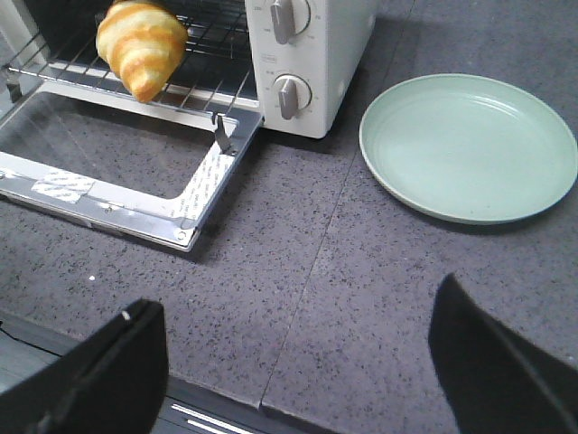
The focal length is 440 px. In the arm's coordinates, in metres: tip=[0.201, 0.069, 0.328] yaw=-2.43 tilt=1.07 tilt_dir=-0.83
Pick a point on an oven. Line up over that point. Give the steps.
Oven: pixel (269, 63)
Spot straight below the gripper: below the image
Gap right in the image ≈ -0.024 m
Gap up in the image ≈ 0.289 m
Image right, in the arm's axes = (cos(yaw), sin(yaw)) = (cos(-2.43), sin(-2.43)) = (-0.757, -0.653)
Image up, in the arm's axes = (-sin(yaw), cos(yaw)) = (0.653, -0.757)
Move = gap right × image right + gap up × image up = -0.024 × (-0.757, -0.653) + 0.289 × (0.653, -0.757) = (0.207, -0.203) m
Goal = tip + move = (0.201, 0.069) + (0.207, -0.203) = (0.408, -0.134) m
Length of the move = √(0.207² + (-0.203)²) = 0.290 m
Lined up before moving (within 0.02 m)? 0.290 ≥ 0.02, so no
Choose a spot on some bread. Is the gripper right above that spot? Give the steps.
Bread: pixel (141, 38)
Spot straight below the gripper: below the image
Gap right in the image ≈ -0.136 m
Gap up in the image ≈ 0.318 m
Image right, in the arm's axes = (cos(yaw), sin(yaw)) = (cos(-2.43), sin(-2.43)) = (-0.757, -0.653)
Image up, in the arm's axes = (-sin(yaw), cos(yaw)) = (0.653, -0.757)
Move = gap right × image right + gap up × image up = -0.136 × (-0.757, -0.653) + 0.318 × (0.653, -0.757) = (0.311, -0.152) m
Goal = tip + move = (0.201, 0.069) + (0.311, -0.152) = (0.512, -0.083) m
Length of the move = √(0.311² + (-0.152)²) = 0.346 m
Lined up (within 0.02 m)? 0.346 ≥ 0.02, so no
